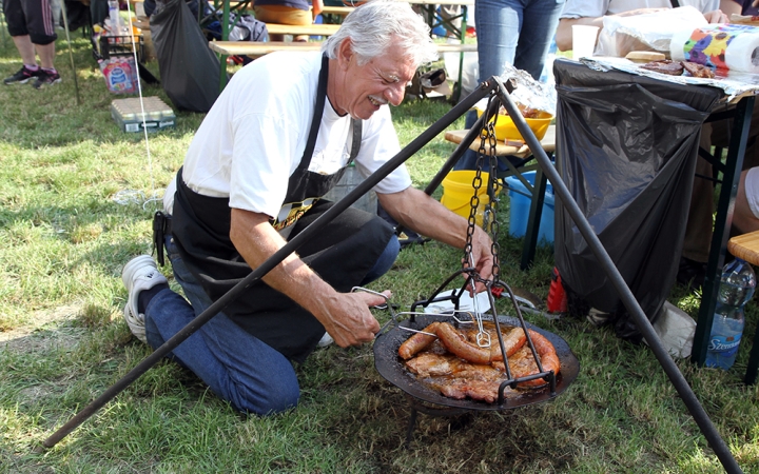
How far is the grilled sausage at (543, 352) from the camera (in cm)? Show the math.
Opposite edges: (550, 341), (519, 386)
Real size ≈ 19.6 cm
Apparent size = √((550 − 519)² + (386 − 341)²) = 55 px
Focal length ≈ 620 px
Distance = focal length × real size ÷ apparent size = 620 × 19.6 ÷ 55 = 220.9 cm
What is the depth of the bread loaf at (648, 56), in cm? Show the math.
Opposite edges: (625, 56), (666, 56)
Real size ≈ 20.2 cm
Apparent size = 666 − 625 = 41 px
Distance = focal length × real size ÷ apparent size = 620 × 20.2 ÷ 41 = 305.5 cm
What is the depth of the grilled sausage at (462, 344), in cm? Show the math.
Opposite edges: (435, 326), (490, 362)
Real size ≈ 23.3 cm
Apparent size = √((490 − 435)² + (362 − 326)²) = 66 px
Distance = focal length × real size ÷ apparent size = 620 × 23.3 ÷ 66 = 218.9 cm
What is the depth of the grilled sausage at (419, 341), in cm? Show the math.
Opposite edges: (399, 355), (435, 330)
Real size ≈ 16.5 cm
Apparent size = √((435 − 399)² + (355 − 330)²) = 44 px
Distance = focal length × real size ÷ apparent size = 620 × 16.5 ÷ 44 = 232.5 cm
